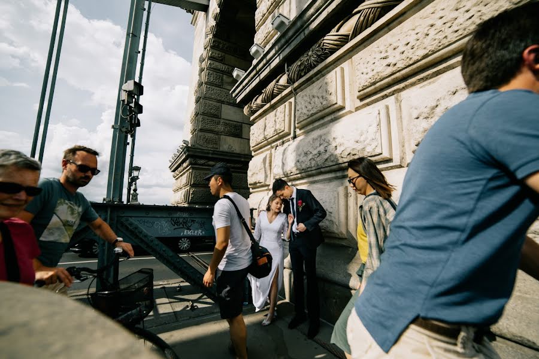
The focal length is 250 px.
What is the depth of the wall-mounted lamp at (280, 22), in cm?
380.3
